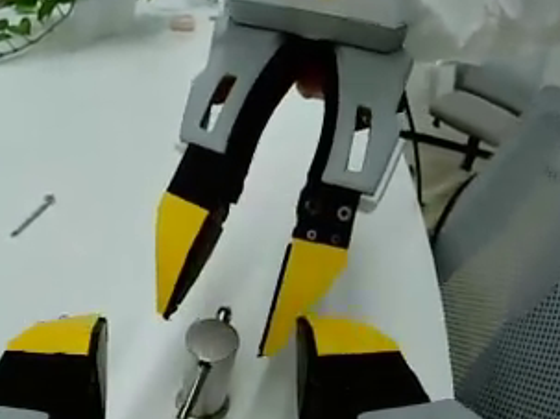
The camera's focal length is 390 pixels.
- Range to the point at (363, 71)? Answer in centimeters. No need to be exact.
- Approximately 15 centimeters.
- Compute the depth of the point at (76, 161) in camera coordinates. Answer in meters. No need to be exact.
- Estimated at 0.32 meters.
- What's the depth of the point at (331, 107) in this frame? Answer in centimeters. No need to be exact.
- It's about 15 centimeters away.
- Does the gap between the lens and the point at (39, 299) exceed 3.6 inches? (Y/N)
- Y
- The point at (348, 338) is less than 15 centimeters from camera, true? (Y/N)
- Y
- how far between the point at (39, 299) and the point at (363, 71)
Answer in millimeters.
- It's about 215 millimeters.
